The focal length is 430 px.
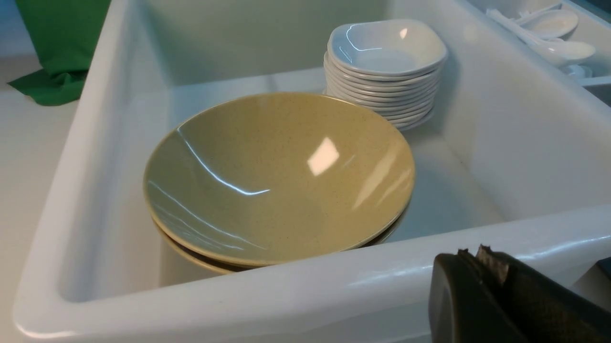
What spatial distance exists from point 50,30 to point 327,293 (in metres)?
0.629

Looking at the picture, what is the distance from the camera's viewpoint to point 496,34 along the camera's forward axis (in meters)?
0.425

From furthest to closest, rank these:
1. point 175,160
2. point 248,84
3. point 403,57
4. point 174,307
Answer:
1. point 248,84
2. point 403,57
3. point 175,160
4. point 174,307

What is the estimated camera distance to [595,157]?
0.315 m

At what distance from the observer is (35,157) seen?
54.5cm

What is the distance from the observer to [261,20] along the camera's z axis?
0.613m

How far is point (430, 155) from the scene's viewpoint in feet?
1.652

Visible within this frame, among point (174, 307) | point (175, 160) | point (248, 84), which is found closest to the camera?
point (174, 307)

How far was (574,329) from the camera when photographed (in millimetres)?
83

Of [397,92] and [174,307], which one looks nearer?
[174,307]

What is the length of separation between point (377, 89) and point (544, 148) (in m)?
0.171

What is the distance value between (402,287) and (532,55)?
284 millimetres

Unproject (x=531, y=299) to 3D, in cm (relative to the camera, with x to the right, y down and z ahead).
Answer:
(4.8, 2.6, 9.2)

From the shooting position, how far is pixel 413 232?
41.9cm

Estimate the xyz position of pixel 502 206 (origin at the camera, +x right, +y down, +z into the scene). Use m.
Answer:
(0.192, 0.030, 0.427)

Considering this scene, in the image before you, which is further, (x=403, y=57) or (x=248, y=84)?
(x=248, y=84)

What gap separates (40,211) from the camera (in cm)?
47.2

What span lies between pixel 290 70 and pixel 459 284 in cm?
60.4

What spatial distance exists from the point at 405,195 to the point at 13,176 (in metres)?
0.468

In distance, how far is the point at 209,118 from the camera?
428 millimetres

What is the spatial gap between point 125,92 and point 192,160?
10.1 centimetres

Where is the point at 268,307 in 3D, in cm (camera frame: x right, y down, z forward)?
(-1.9, 6.5, 21.2)

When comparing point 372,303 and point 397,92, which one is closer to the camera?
point 372,303
